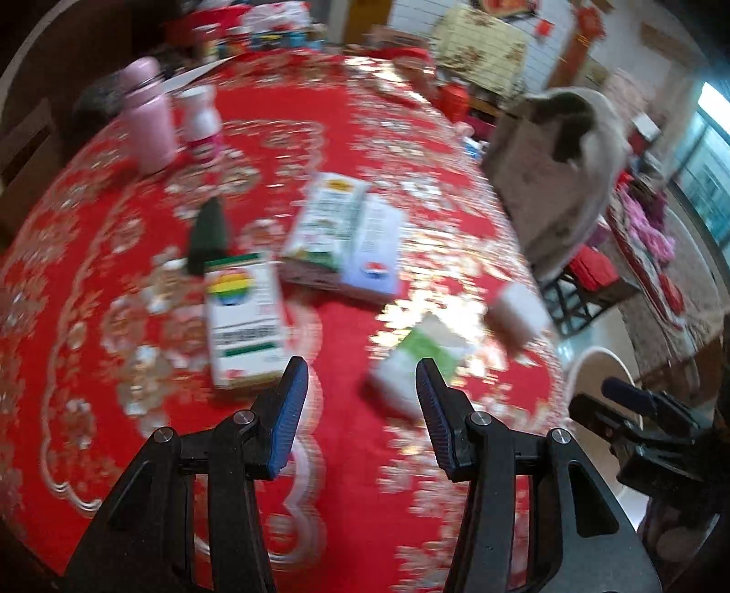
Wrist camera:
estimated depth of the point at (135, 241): 22.5 cm
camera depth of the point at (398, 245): 25.7 cm
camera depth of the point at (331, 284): 22.5 cm
